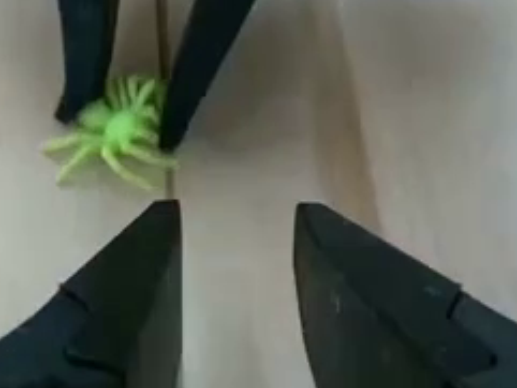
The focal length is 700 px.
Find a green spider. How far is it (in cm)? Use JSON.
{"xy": [116, 123], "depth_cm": 14.9}
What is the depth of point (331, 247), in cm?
8.8
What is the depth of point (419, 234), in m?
0.147
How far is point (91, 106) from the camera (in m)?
0.149
